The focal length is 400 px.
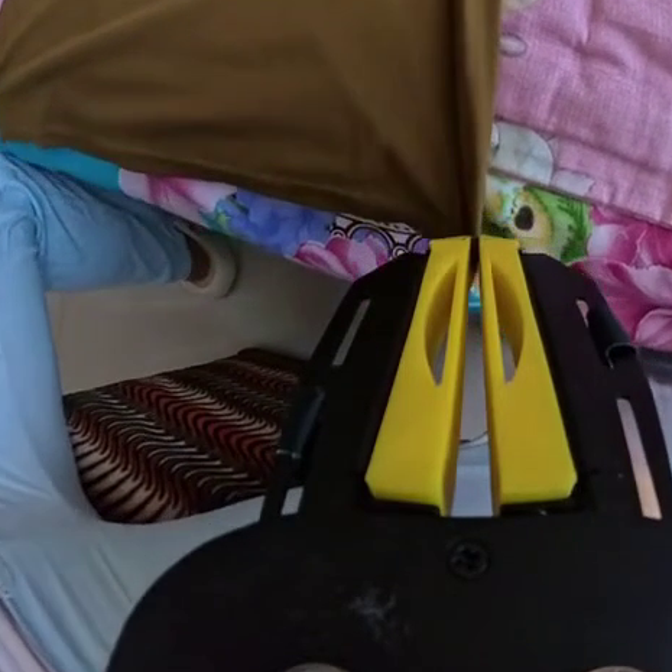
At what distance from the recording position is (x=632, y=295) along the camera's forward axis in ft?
0.529

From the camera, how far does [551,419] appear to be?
0.065 meters

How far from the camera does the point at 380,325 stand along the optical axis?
90 millimetres

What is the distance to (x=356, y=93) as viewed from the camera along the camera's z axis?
0.538ft

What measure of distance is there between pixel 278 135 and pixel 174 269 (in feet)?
1.797

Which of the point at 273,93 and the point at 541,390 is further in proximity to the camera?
the point at 273,93

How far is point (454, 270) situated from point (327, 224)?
0.453ft

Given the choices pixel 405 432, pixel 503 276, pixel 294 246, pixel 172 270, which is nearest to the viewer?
pixel 405 432

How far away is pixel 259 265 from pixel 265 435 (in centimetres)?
41.7

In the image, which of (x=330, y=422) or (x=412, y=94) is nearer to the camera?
(x=330, y=422)

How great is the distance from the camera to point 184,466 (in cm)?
35.3

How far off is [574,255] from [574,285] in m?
0.098

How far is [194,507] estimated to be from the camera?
1.046ft

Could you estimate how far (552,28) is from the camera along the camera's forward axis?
0.122 m

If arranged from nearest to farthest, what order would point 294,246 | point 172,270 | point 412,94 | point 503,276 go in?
point 503,276 → point 412,94 → point 294,246 → point 172,270

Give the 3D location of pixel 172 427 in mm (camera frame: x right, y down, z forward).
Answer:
(-164, 93, 402)

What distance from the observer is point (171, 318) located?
913 millimetres

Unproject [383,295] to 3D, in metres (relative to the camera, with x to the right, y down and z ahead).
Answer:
(0.011, -0.010, 0.096)

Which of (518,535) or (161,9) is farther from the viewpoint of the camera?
(161,9)

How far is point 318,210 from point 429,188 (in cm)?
7.1

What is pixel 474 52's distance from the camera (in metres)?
0.131

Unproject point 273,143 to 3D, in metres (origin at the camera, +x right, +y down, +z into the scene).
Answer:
(-0.036, -0.094, 0.193)

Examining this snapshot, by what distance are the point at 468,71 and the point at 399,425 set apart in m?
0.141
